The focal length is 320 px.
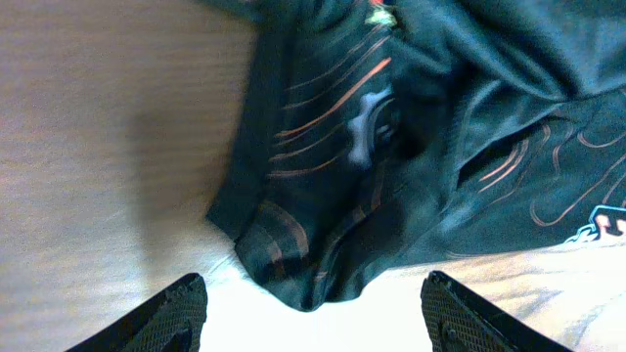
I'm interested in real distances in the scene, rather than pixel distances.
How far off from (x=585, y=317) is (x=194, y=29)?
24.3 cm

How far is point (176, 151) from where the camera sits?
0.122 metres

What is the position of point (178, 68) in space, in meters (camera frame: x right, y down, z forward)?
(-0.052, -0.041, 0.120)

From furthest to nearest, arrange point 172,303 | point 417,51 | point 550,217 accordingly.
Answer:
point 550,217 → point 417,51 → point 172,303

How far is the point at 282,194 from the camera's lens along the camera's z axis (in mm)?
128

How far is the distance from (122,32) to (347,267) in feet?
0.409

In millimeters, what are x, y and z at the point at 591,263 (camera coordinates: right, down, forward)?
(151, 48, 172)

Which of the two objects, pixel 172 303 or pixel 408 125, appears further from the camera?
pixel 408 125

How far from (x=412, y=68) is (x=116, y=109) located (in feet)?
0.393

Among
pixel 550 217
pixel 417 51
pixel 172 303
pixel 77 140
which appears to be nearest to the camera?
pixel 172 303

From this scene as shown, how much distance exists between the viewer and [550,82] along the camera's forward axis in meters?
0.138

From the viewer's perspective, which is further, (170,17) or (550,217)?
(550,217)

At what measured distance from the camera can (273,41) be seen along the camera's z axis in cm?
12.5

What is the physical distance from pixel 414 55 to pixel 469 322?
10.9 centimetres

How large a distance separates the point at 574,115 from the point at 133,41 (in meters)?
0.197

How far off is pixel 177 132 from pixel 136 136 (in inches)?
0.58

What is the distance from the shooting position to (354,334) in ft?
0.474

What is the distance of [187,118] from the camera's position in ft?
0.401

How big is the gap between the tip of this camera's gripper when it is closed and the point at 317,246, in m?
0.037

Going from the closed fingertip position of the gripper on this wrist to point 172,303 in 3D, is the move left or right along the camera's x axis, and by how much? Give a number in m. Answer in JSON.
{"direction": "left", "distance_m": 0.033}

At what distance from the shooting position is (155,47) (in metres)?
0.118

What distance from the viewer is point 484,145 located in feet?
0.459

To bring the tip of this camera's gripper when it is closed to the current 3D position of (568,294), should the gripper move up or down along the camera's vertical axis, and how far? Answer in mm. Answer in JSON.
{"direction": "down", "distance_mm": 30}

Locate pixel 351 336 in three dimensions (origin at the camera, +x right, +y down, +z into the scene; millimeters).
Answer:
(16, 73, 144)

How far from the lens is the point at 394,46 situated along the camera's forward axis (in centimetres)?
13.6

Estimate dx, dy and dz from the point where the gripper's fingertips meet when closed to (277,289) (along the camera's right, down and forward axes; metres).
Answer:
(-0.015, 0.013, 0.035)

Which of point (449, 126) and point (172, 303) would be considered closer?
point (172, 303)
